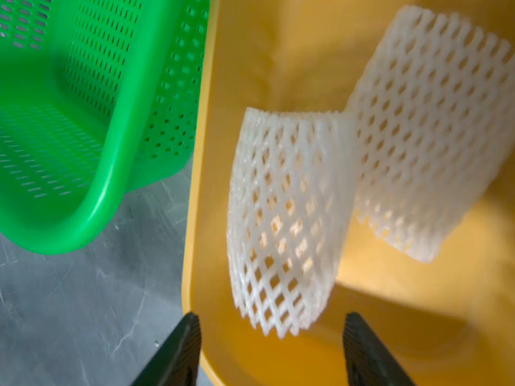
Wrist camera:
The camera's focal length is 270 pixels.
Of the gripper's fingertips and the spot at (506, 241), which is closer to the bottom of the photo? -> The gripper's fingertips are nearer the bottom of the photo than the spot at (506, 241).
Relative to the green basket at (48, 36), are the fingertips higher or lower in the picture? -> The fingertips are lower in the picture.
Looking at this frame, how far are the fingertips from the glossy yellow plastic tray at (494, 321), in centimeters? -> About 12.8 centimeters from the glossy yellow plastic tray at (494, 321).
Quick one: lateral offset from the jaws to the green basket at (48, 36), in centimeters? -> Close to 21.8 centimeters to the left.
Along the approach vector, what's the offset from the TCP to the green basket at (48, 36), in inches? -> About 9.2 inches, forward only.
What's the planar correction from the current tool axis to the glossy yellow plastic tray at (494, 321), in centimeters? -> In the gripper's own frame, pointing the fingers straight at the glossy yellow plastic tray at (494, 321) calls for a shift of 11.8 centimeters to the right and 3.8 centimeters down.
